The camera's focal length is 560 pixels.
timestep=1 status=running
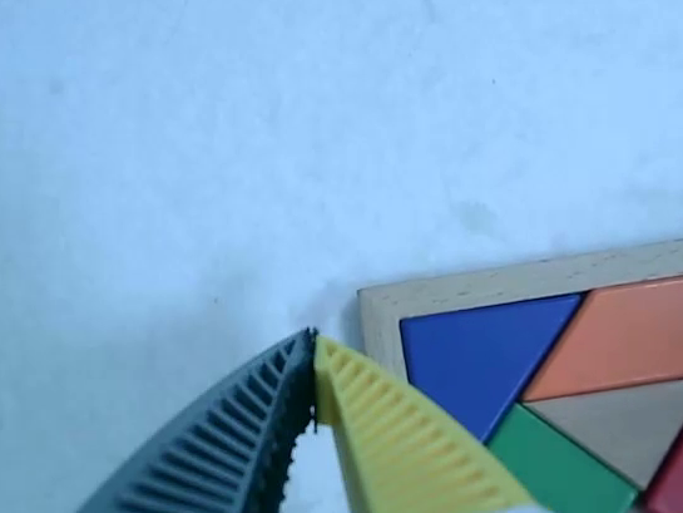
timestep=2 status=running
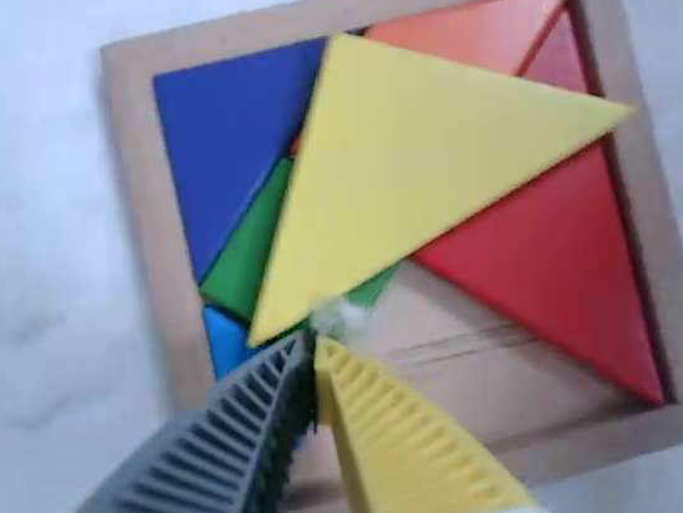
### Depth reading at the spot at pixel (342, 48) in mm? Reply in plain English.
The distance from the camera to the spot at pixel (342, 48) is 125 mm.

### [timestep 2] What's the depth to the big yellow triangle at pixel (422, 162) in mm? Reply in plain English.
Measured from the camera, the big yellow triangle at pixel (422, 162) is 122 mm away.

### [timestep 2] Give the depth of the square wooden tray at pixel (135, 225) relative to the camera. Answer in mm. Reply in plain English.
The picture puts the square wooden tray at pixel (135, 225) at a depth of 135 mm.

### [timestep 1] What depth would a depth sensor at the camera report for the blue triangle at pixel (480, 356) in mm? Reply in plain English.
The camera sees the blue triangle at pixel (480, 356) at a depth of 144 mm.

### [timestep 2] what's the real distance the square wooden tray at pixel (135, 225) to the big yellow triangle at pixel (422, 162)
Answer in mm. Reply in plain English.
The segment joining the square wooden tray at pixel (135, 225) and the big yellow triangle at pixel (422, 162) has a length of 69 mm.

